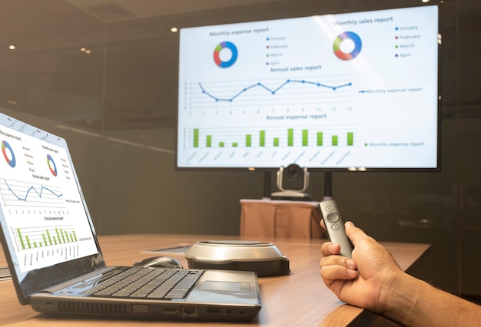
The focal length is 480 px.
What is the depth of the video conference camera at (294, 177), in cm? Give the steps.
Opposite edges: (270, 197), (312, 197)
Real size ≈ 17.0 cm
Size in pixels = 312 - 270 = 42 px
Distance = focal length * real size / size in pixels = 480 * 17.0 / 42 = 194.3 cm
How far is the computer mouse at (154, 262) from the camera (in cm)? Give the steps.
Opposite edges: (133, 264), (182, 266)
Real size ≈ 7.8 cm
Size in pixels = sqrt((182 - 133)^2 + (266 - 264)^2) = 49 px
Distance = focal length * real size / size in pixels = 480 * 7.8 / 49 = 76.4 cm
